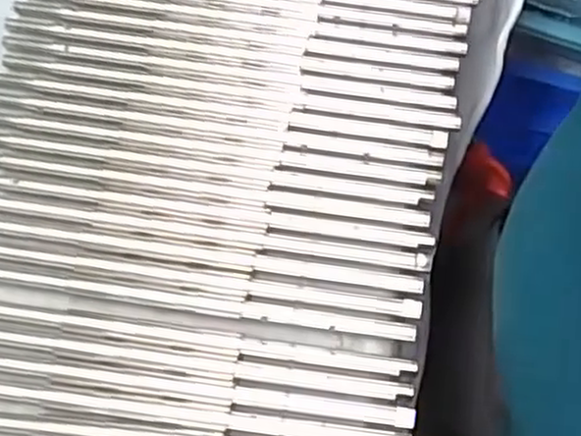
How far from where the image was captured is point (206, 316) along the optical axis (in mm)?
335

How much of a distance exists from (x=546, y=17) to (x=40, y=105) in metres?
0.532

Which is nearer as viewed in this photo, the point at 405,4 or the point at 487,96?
the point at 405,4

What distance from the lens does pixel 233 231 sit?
34.6cm

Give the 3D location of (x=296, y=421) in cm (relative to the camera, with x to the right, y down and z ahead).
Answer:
(0.3, 8.1, 31.5)

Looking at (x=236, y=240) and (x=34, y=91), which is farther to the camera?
(x=34, y=91)

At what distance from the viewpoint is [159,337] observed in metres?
0.334

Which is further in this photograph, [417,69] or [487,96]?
[487,96]

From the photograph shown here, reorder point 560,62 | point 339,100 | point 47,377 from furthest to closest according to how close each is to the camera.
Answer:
point 560,62 > point 339,100 > point 47,377

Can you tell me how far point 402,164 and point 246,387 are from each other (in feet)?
0.389

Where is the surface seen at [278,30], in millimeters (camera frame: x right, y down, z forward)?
(-5, -89, 383)

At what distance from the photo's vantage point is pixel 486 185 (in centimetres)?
55.7

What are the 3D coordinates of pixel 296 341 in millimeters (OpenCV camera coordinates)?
(3, 51, 328)

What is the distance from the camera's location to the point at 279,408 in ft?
1.043

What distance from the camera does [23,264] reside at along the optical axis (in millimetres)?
352

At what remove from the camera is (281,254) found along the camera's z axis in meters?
0.341

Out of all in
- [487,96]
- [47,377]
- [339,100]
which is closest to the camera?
[47,377]

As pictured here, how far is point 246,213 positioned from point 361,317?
6.8 cm

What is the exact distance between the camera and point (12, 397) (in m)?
0.331

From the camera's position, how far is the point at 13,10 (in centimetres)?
39.9

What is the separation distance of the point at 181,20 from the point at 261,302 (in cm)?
14.6

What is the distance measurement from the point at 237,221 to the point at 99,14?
128mm

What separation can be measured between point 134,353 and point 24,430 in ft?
0.163
